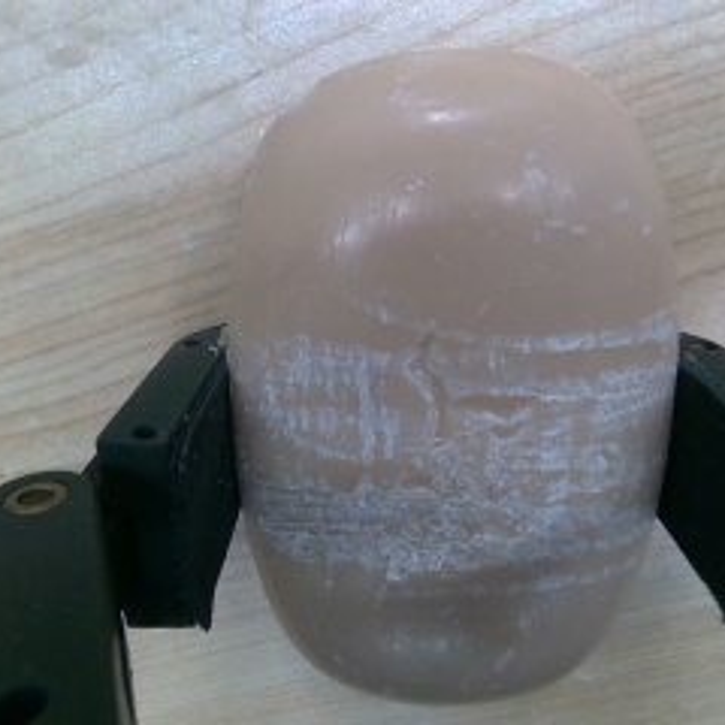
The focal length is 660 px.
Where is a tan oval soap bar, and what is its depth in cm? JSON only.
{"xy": [451, 330], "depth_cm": 6.5}
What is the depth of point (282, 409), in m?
0.069
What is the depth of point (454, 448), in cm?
6.8
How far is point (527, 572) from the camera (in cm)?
7.4
